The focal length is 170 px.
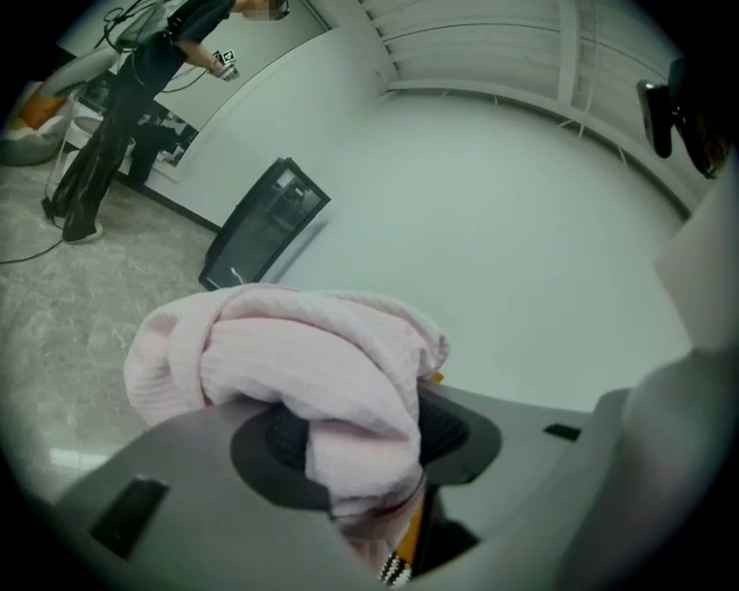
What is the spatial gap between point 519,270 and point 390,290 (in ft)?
1.927

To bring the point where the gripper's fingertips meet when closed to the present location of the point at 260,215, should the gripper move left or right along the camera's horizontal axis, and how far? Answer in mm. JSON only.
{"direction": "left", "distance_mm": 702}

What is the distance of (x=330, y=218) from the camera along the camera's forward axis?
45.91 inches

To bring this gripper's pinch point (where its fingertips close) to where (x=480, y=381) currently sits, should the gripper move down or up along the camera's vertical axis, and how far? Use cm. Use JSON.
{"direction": "down", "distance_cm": 28.3}

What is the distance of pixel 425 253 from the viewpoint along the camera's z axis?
0.813 m

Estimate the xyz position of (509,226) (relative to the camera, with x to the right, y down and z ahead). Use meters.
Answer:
(0.664, -0.324, 0.660)

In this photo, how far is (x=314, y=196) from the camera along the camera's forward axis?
3.255ft

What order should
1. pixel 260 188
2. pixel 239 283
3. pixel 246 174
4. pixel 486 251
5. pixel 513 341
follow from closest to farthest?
pixel 513 341
pixel 486 251
pixel 260 188
pixel 239 283
pixel 246 174

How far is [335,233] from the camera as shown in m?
1.101

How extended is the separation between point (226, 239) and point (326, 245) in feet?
2.223

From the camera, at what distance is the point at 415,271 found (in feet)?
2.662

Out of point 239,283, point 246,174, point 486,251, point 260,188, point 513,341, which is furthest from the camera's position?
point 246,174

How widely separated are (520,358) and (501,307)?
0.214 m

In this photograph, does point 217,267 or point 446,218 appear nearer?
point 446,218

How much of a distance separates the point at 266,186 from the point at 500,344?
148.3cm

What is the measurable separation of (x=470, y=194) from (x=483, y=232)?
0.841 feet

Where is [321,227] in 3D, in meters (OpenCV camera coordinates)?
(-0.341, -0.483, 1.178)

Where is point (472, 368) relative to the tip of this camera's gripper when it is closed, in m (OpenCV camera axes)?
(0.399, 0.237, 0.486)

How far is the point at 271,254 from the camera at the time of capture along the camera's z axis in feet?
3.478

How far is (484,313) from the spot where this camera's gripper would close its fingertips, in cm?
69.5

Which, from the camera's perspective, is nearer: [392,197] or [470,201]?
[470,201]

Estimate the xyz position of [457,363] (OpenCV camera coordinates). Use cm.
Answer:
(35.4, 27.2, 62.7)

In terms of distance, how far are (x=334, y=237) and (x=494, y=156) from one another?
1164 millimetres

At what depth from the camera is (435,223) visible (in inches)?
32.69

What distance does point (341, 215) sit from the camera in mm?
1131

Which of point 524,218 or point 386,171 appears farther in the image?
point 386,171

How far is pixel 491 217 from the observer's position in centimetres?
71.0
